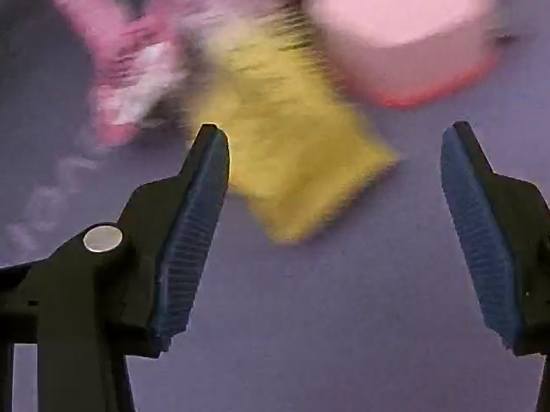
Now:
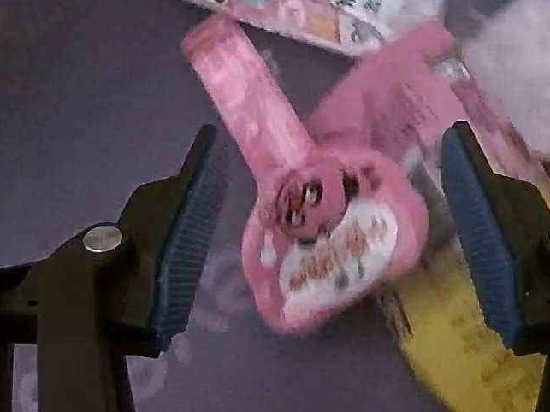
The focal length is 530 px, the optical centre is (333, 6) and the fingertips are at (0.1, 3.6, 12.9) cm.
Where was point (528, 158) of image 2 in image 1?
out of view
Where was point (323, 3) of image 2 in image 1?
out of view
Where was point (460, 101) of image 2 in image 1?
out of view
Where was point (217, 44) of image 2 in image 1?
out of view
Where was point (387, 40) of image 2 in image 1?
out of view
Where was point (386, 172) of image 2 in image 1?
[164, 28]
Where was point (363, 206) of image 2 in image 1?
[151, 52]
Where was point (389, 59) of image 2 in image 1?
out of view
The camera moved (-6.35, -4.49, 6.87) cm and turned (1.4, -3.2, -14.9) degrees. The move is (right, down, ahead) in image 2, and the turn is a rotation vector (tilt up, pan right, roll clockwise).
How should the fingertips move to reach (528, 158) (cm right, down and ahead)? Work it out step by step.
Match in image 1: out of view, so can't triangulate
Depth ≈ 13.0 cm
Right of the camera ≈ 5.2 cm
Down from the camera ≈ 4.0 cm
Offset = (right, down, depth) − fingertips = (5.2, 4.0, 13.0) − (0.1, 3.6, 12.9) = (5.1, 0.4, 0.1) cm
Would closing now pinch that exact spot? no
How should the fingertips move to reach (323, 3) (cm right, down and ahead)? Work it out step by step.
Match in image 1: out of view, so can't triangulate
Depth ≈ 19.5 cm
Right of the camera = (x − centre x) × depth ÷ focal length = (323 − 333) × 19.5 ÷ 530 = -0.4 cm
Down from the camera = (y − centre y) × depth ÷ focal length = (3 − 6) × 19.5 ÷ 530 = -0.1 cm
Offset = (right, down, depth) − fingertips = (-0.4, -0.1, 19.5) − (0.1, 3.6, 12.9) = (-0.5, -3.7, 6.6) cm
Would closing now pinch that exact spot? no
